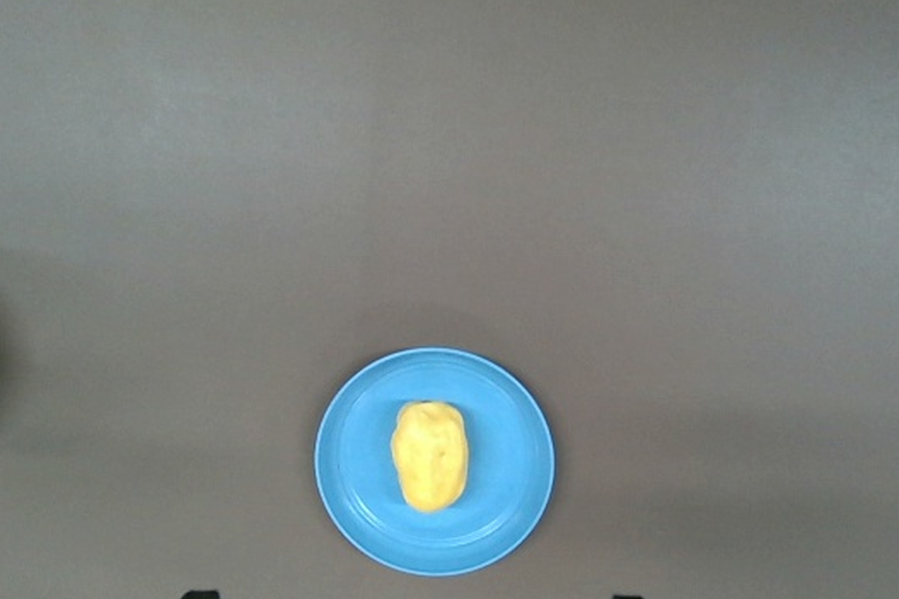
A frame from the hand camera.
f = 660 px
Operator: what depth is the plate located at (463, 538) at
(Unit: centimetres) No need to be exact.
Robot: 58 cm
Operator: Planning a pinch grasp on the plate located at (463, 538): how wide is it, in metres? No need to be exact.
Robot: 0.20 m
